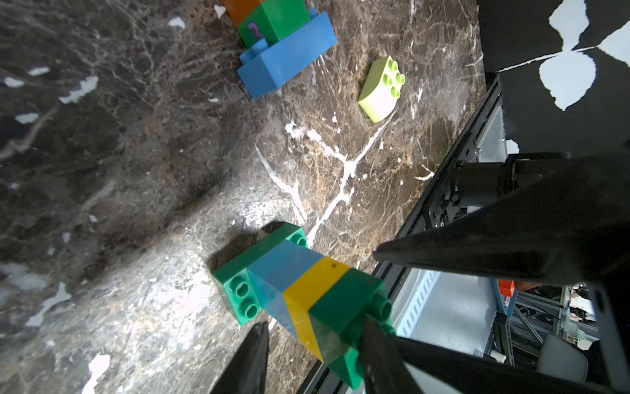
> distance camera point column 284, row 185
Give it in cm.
The camera is 18.7 centimetres from point column 284, row 185.
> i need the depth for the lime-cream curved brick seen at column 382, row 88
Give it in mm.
228 millimetres from the camera.
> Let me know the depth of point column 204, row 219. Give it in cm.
Estimated at 15.0 centimetres.
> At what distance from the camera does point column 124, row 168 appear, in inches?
4.8 inches from the camera.
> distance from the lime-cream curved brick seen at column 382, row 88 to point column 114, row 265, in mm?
About 234 millimetres apart.
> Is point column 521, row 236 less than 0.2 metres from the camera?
yes
